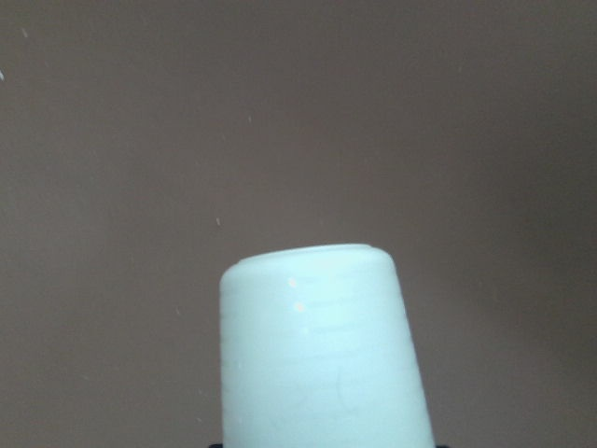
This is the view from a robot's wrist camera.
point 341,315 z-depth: 3.8 inches.
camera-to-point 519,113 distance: 9.7 inches.
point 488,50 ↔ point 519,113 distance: 1.5 inches.
